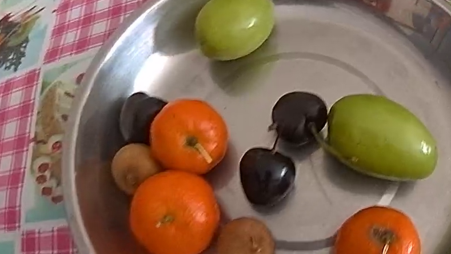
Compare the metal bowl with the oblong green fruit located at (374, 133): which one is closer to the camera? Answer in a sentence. Looking at the metal bowl and the oblong green fruit located at (374, 133), what sits nearer the lens is the oblong green fruit.
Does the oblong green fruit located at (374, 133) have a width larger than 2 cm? Yep.
